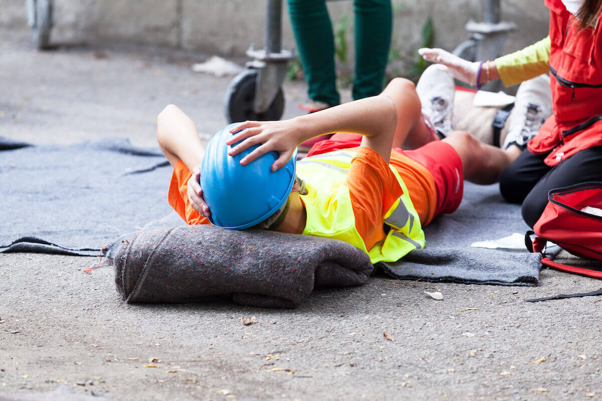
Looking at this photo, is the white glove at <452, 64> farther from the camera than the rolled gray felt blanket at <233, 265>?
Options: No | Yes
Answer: Yes
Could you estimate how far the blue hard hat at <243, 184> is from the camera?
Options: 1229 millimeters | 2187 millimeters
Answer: 2187 millimeters
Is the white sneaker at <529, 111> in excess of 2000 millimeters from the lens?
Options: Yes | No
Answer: Yes
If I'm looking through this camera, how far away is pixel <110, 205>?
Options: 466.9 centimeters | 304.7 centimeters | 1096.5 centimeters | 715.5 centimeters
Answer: 304.7 centimeters
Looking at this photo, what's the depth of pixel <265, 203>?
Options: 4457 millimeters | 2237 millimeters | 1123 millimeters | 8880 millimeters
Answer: 2237 millimeters
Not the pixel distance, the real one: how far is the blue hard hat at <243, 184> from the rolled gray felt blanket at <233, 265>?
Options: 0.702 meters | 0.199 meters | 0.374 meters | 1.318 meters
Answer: 0.199 meters
